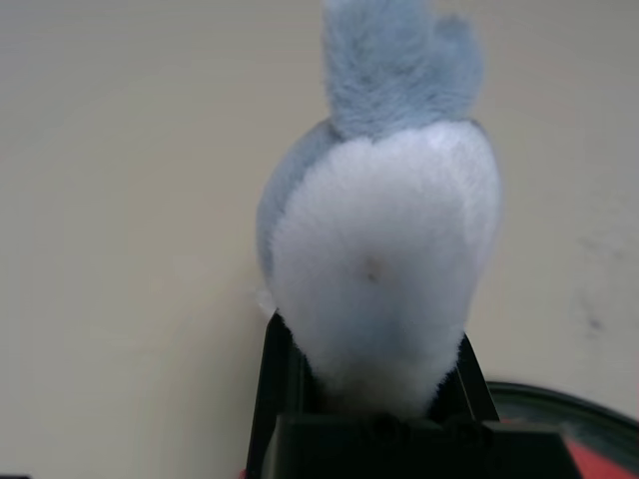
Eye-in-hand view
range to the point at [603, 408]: 0.171 m
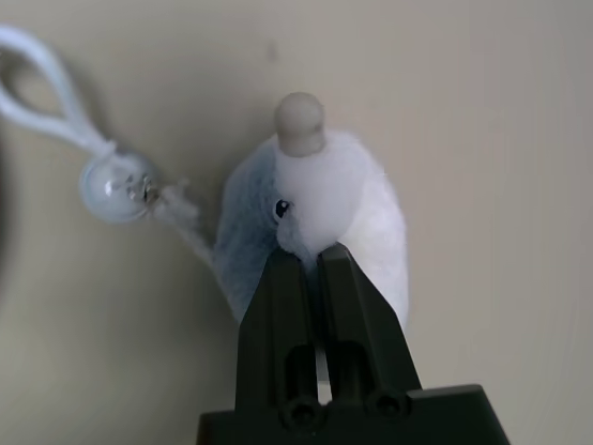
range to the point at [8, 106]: 0.123 m
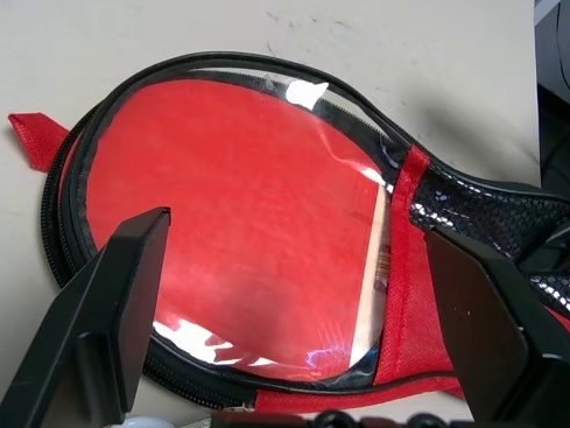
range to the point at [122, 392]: 0.085 m
